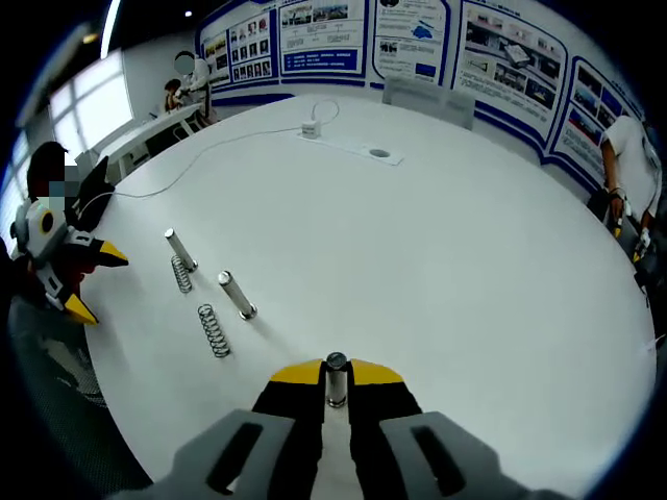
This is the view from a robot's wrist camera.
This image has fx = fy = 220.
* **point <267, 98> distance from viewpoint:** 93.3 inches
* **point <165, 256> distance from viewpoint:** 9.0 inches
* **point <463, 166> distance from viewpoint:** 16.1 inches
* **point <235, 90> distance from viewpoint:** 97.1 inches
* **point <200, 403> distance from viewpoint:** 5.1 inches
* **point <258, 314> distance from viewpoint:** 7.5 inches
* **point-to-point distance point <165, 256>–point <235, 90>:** 147.5 inches
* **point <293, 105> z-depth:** 28.8 inches
